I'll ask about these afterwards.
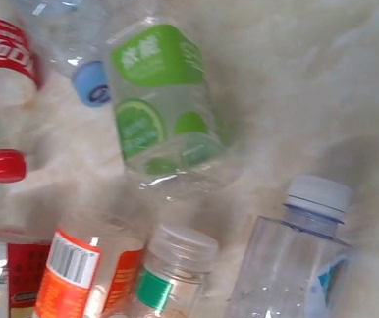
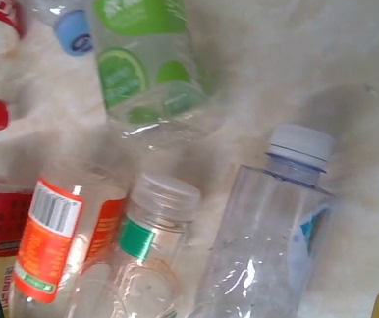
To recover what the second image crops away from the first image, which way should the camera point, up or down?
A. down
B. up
B. up
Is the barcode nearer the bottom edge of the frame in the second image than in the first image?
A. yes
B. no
B. no
